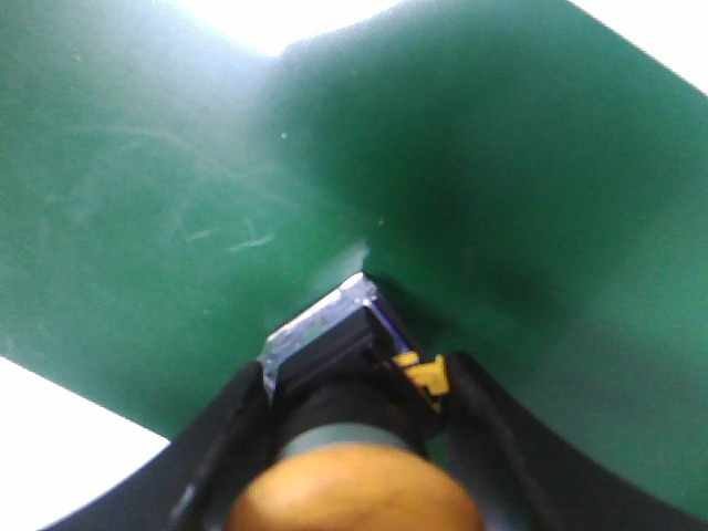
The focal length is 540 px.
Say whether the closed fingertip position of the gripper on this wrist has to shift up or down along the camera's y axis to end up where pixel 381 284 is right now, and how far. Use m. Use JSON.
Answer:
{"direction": "up", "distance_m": 0.024}

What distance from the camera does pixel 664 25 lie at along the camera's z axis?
115mm

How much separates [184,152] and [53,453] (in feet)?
0.326

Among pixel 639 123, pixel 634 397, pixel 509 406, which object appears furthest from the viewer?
pixel 634 397

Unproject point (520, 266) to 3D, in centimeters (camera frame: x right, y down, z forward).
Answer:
(4.1, 0.3, 13.1)

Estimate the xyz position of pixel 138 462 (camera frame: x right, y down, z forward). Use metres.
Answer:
(-0.061, 0.061, 0.159)

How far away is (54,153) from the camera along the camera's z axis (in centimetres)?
12.8

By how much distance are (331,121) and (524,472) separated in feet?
0.268

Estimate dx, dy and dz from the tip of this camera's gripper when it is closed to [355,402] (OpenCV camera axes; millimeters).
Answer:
(-2, -6, -23)

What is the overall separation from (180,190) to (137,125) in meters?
0.017

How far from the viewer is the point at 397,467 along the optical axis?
0.243 ft

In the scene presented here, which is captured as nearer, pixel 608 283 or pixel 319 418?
pixel 319 418

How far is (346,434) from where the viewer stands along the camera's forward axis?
0.083 meters

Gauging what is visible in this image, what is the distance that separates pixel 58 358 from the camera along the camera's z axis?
143 mm

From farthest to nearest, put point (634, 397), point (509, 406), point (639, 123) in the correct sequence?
point (634, 397)
point (639, 123)
point (509, 406)

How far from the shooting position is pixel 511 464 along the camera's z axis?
7.4cm

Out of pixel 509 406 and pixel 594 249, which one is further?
pixel 594 249

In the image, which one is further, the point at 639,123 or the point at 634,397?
the point at 634,397

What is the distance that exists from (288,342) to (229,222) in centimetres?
3.3

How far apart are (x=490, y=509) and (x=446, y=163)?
0.235 ft

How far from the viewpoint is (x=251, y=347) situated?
14.0cm

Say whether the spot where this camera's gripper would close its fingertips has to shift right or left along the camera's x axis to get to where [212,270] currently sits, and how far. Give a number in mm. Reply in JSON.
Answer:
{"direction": "left", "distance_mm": 37}

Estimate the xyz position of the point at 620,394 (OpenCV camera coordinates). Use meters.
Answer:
(0.069, 0.036, 0.141)

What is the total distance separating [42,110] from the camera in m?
0.125

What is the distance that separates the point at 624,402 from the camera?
14.2cm

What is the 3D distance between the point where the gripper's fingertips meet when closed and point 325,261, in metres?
0.035
